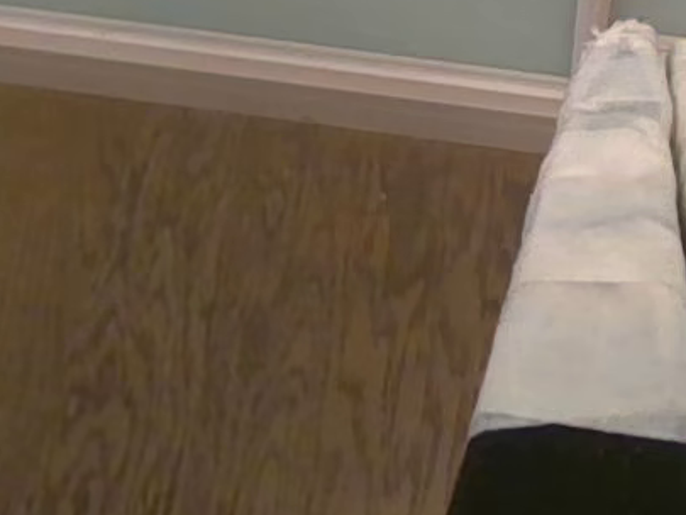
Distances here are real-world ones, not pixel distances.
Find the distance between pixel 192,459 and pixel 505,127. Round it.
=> My estimate is 11 in.
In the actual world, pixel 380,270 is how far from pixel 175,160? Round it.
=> Approximately 6 in.
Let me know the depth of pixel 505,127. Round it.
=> Around 28 in.
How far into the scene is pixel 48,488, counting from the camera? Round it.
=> That's 28 in.
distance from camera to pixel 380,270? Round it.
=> That's 28 in.
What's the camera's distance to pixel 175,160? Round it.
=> Roughly 30 in.
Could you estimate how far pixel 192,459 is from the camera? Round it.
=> Pixel 192,459 sits about 27 in away.
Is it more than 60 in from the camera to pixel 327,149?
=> no
